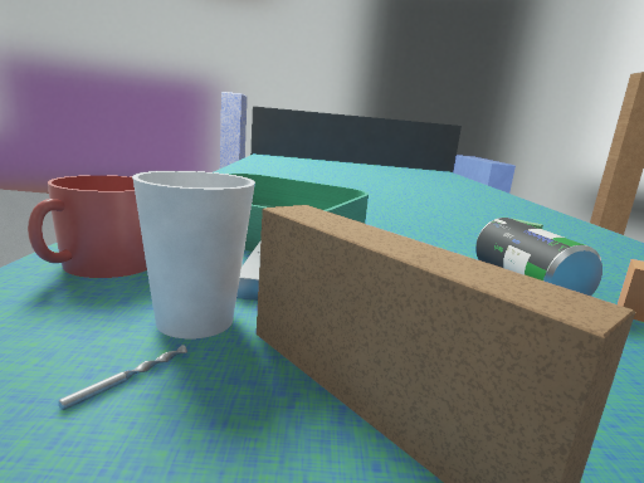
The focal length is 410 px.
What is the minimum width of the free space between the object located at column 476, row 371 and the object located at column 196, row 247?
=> Approx. 1.3 cm
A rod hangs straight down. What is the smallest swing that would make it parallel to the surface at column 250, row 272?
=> Approx. 89 degrees
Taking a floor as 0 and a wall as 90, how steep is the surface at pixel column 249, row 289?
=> Approx. 90 degrees
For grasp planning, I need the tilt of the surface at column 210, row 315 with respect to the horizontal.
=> Approx. 84 degrees
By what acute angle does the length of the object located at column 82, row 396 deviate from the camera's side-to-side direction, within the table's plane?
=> Approx. 55 degrees
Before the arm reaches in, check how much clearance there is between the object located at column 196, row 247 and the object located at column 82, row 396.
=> Approx. 1.6 cm
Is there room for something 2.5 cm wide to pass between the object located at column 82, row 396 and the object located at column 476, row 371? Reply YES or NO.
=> YES
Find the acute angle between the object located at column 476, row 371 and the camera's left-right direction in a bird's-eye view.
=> Approx. 49 degrees
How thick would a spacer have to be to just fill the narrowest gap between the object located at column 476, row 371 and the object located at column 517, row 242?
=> Approx. 21.9 cm
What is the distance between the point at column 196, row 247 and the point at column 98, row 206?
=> Approx. 14.8 cm
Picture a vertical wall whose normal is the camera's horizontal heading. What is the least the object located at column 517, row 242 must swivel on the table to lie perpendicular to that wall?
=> Approx. 15 degrees
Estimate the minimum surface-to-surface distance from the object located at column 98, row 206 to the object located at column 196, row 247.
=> Approx. 7.2 cm
